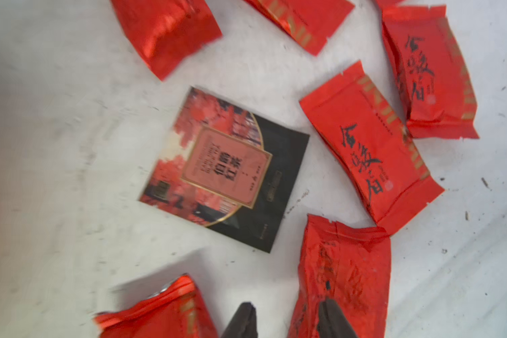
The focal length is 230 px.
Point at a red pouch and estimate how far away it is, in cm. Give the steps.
Pixel: (425, 57)
Edges: (412, 6), (448, 138)
Size in pixels = sqrt((448 - 412)**2 + (138 - 6)**2) = 137 px
Actual size ~ 10.3 cm
Depth = focal length * actual size / size in pixels = 230 * 10.3 / 137 = 17.3 cm
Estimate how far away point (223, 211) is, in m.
0.149
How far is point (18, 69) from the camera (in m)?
0.151
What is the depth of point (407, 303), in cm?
15.7
